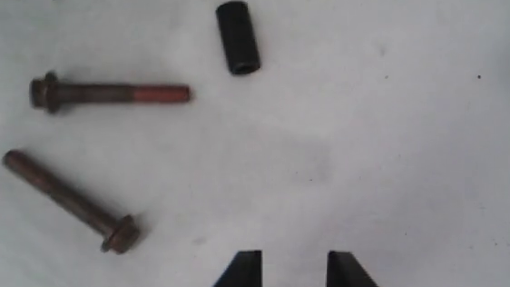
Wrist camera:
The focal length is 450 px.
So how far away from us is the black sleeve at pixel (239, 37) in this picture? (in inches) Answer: Around 9.8 inches.
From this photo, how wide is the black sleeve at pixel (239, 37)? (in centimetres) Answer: Looks like 1.9 centimetres.
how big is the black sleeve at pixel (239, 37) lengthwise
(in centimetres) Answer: I make the black sleeve at pixel (239, 37) about 4.1 centimetres.
